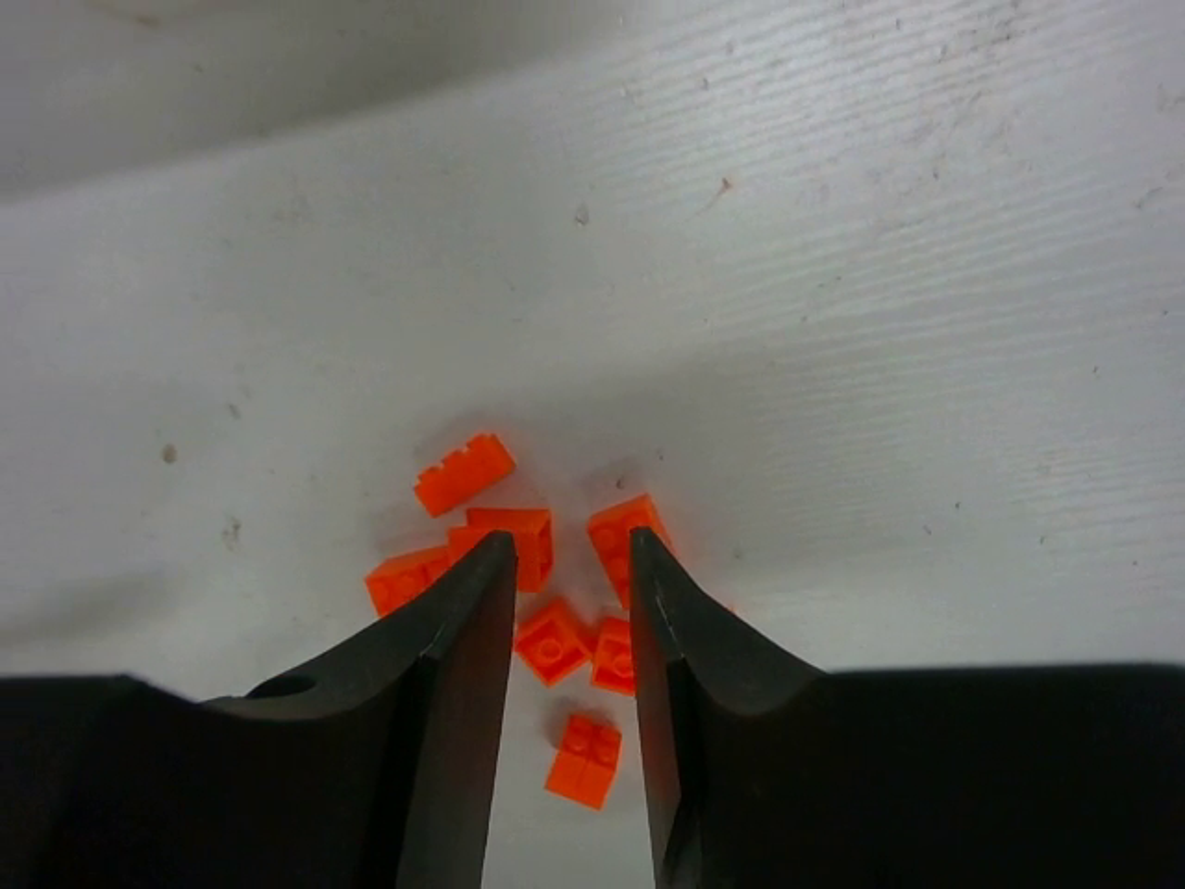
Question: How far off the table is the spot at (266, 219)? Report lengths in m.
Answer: 0.000

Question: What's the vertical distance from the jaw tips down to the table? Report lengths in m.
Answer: 0.035

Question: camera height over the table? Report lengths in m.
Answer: 0.172

